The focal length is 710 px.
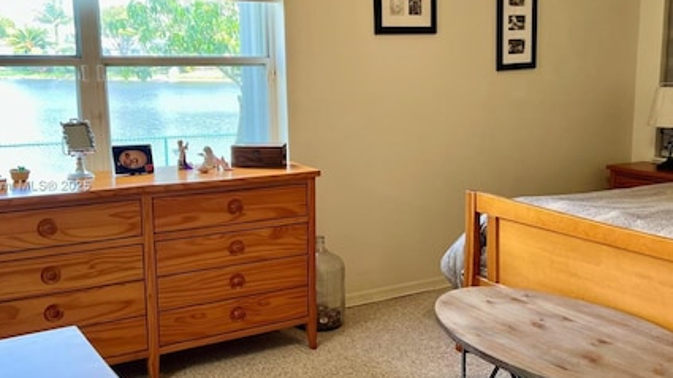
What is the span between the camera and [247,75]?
3593mm

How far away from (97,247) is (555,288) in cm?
175

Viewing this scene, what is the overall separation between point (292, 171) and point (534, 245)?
1069 millimetres

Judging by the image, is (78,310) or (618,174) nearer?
(78,310)

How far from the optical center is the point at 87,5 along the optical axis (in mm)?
3155

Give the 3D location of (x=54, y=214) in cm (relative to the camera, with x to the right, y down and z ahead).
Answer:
(-102, 9, 267)

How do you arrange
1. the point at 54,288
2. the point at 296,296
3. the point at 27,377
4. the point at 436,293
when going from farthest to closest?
1. the point at 436,293
2. the point at 296,296
3. the point at 54,288
4. the point at 27,377

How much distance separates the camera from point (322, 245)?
11.7ft

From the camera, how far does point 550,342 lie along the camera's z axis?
2.11 meters

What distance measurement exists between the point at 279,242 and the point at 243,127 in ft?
2.53

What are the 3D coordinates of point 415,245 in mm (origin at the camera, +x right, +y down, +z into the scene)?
(456, 327, 4056)

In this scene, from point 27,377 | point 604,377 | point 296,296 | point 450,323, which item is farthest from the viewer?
point 296,296

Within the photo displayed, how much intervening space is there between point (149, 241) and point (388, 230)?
1503mm

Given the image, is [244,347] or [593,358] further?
[244,347]

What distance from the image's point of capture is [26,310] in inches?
105

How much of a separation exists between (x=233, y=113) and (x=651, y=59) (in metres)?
2.81

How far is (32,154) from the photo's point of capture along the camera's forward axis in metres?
3.16

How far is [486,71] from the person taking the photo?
4111 millimetres

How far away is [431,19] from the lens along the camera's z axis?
3.88m

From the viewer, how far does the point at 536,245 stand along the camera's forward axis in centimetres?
278

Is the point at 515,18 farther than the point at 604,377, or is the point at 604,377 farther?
the point at 515,18

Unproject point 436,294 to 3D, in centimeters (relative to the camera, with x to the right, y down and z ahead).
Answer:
(57, 61, 404)

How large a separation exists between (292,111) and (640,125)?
253 cm
